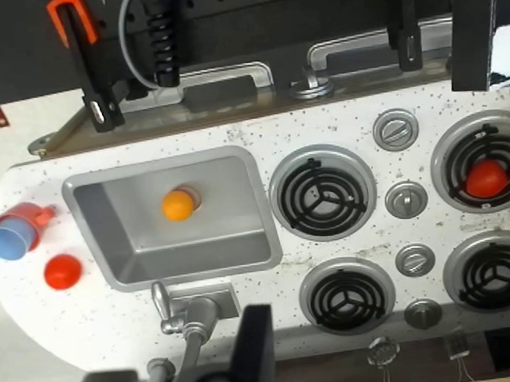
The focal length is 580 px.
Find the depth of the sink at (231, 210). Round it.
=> 81 cm
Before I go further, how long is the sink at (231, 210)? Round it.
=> 25 cm
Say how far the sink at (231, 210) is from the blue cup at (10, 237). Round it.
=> 27 cm
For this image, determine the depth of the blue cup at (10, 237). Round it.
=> 70 cm
